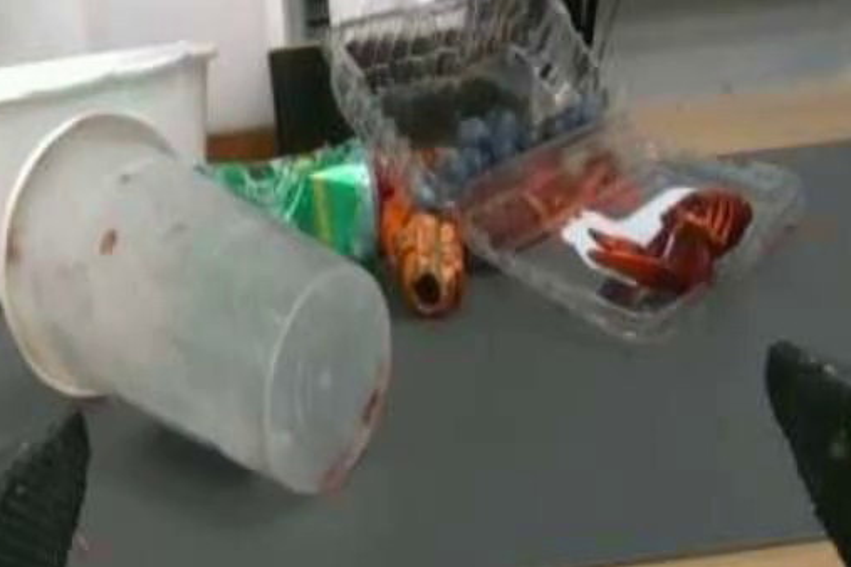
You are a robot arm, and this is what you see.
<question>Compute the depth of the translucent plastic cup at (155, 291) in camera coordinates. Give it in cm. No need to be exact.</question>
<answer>approximately 27 cm</answer>
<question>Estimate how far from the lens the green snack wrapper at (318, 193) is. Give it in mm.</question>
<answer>approximately 413 mm</answer>
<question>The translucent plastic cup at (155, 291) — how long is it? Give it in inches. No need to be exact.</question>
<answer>approximately 6 in</answer>
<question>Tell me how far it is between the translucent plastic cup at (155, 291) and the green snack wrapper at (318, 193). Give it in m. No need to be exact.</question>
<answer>approximately 0.16 m</answer>
